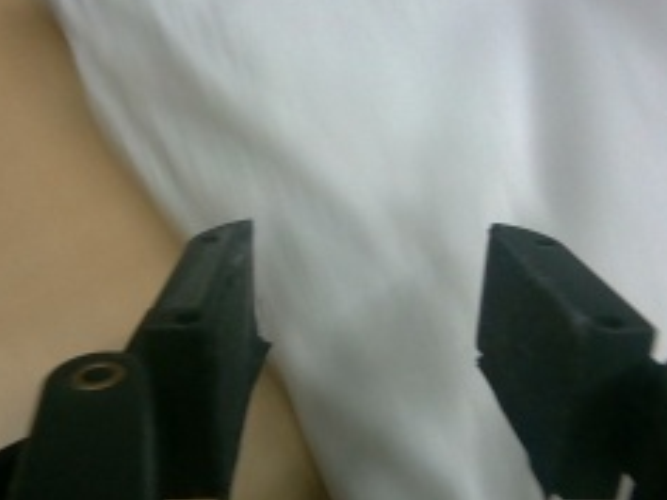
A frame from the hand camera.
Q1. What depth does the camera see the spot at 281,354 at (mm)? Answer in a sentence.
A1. Looking through the camera, the spot at 281,354 is about 149 millimetres away.

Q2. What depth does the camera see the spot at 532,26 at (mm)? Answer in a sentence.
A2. Looking through the camera, the spot at 532,26 is about 231 millimetres away.

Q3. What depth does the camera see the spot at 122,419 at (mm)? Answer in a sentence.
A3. Looking through the camera, the spot at 122,419 is about 61 millimetres away.

